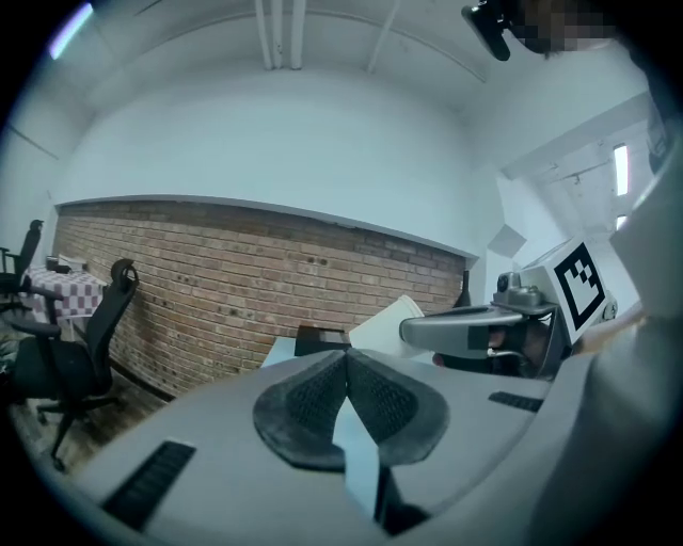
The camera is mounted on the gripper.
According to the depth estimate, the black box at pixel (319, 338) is 68.9 cm from the camera.
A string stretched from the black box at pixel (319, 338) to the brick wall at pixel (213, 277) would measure 67.3 cm.
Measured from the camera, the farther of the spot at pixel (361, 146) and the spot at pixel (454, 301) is the spot at pixel (454, 301).
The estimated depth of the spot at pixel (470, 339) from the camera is 10.3 cm.
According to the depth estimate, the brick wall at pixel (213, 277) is 75.8 cm from the camera.
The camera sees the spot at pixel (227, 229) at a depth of 78.6 cm.
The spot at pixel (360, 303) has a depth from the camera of 90.6 cm.
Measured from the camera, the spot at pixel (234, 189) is 67.8 cm away.
